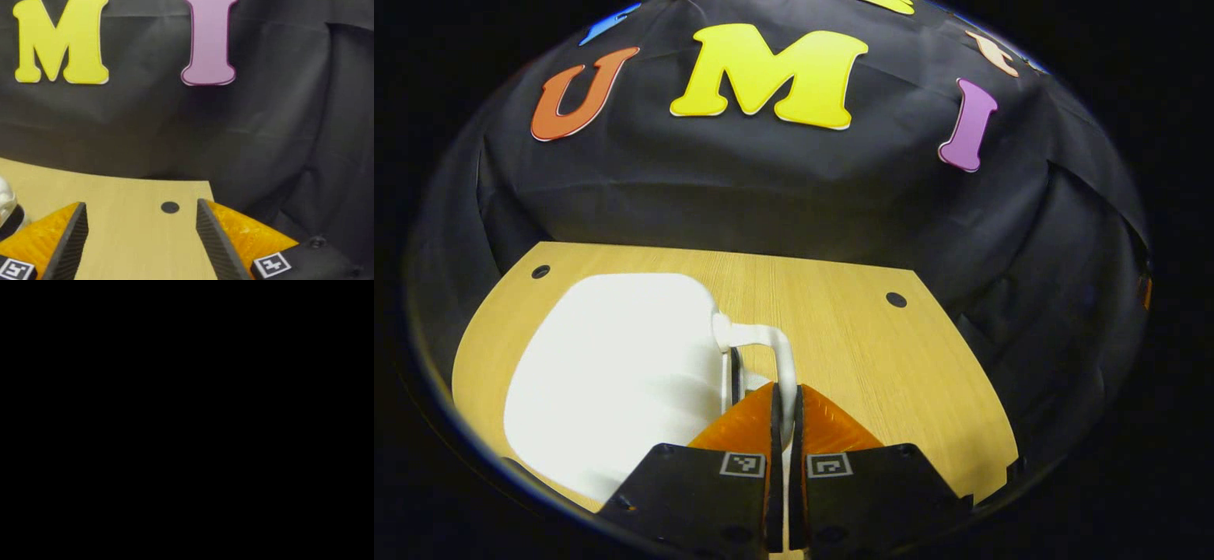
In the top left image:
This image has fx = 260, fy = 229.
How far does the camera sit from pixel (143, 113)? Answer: roughly 74.2 centimetres
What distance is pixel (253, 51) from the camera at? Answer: roughly 70.1 centimetres
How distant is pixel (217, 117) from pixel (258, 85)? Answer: roughly 17.1 centimetres
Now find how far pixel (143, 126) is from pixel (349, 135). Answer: roughly 68.4 centimetres
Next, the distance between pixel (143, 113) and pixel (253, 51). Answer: roughly 38.7 centimetres
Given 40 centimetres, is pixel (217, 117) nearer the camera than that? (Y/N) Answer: N
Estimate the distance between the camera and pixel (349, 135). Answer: roughly 75.4 centimetres
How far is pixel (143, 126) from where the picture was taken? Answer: roughly 76.8 centimetres
